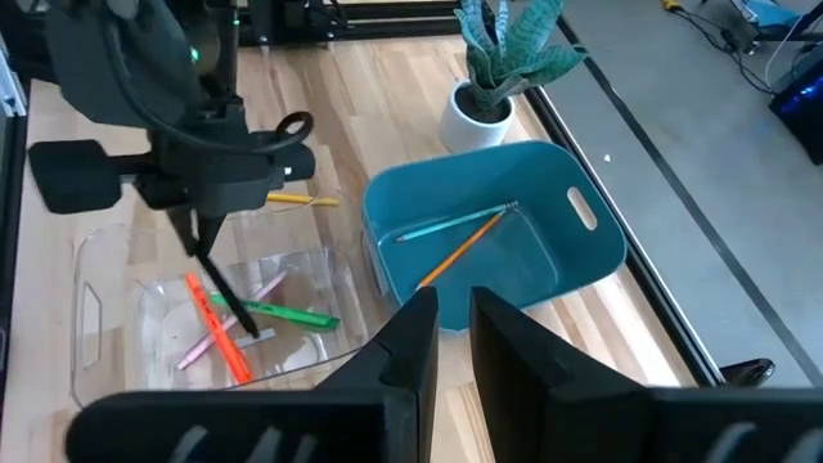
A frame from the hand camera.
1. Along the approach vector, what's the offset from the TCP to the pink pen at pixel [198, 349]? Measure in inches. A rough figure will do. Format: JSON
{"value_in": 11}
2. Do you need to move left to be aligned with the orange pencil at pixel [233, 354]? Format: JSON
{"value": true}
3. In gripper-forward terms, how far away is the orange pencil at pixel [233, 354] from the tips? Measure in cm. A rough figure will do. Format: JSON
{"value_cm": 27}
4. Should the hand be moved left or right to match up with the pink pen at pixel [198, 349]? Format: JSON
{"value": "left"}
